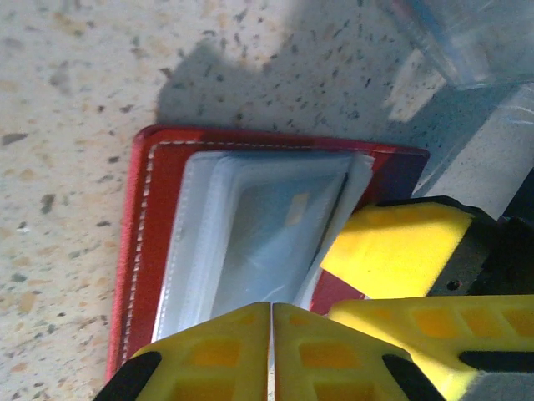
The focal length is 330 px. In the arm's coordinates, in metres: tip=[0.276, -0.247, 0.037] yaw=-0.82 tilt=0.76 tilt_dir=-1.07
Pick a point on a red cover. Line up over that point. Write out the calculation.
Red cover: pixel (162, 150)
Spot straight below the gripper: (230, 279)
Error right in the image ~ -0.011 m
Error up in the image ~ 0.048 m
Image right, in the arm's axes = (cos(yaw), sin(yaw)) = (cos(-0.82), sin(-0.82)) = (0.682, -0.731)
Image up, in the arm's axes = (-sin(yaw), cos(yaw)) = (0.731, 0.682)
Move = error right * image right + error up * image up = -0.011 * (0.682, -0.731) + 0.048 * (0.731, 0.682) = (0.028, 0.041) m
New position = tip + move = (0.276, -0.247) + (0.028, 0.041) = (0.304, -0.206) m
Distance to move = sqrt(0.028**2 + 0.041**2) = 0.050 m
Lined up to begin with (within 0.02 m)? 0.050 >= 0.02, so no
